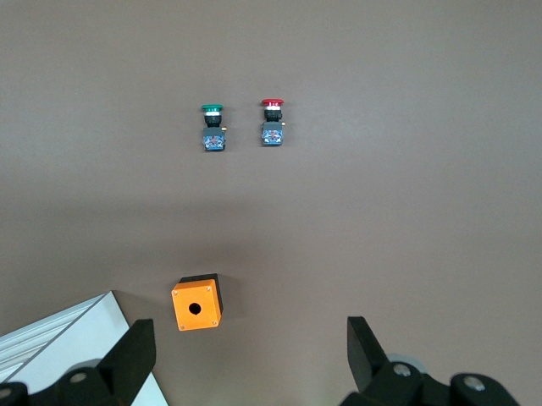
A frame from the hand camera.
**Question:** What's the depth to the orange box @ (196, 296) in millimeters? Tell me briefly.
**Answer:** Looks like 574mm.

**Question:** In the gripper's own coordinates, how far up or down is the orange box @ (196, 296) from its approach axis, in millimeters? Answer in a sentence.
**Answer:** Go 149mm down.

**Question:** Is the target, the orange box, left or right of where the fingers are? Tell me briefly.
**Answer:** Going by the photo, left.

